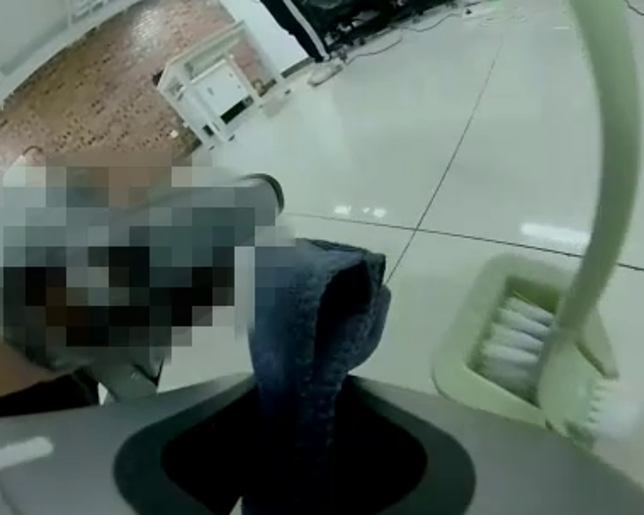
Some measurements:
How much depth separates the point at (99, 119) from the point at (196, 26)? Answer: It's 0.48 m farther away.
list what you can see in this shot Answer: A dark blue cloth, a green brush with white bristles, a white piece of furniture, a brick-patterned wall, cables and a shiny tiled floor.
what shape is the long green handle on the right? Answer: It's a long, smoothly curved bar.
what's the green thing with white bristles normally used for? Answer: Scrubbing and cleaning
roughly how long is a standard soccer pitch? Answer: About 105 metres
